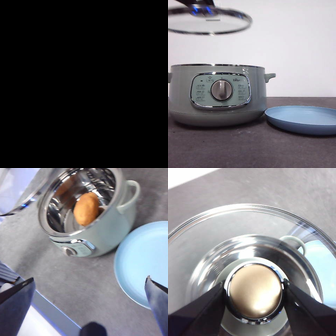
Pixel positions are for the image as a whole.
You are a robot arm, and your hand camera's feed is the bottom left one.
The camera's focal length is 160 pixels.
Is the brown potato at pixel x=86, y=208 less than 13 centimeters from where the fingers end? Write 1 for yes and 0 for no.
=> 0
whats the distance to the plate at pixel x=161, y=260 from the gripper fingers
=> Distance is 0.274 meters.
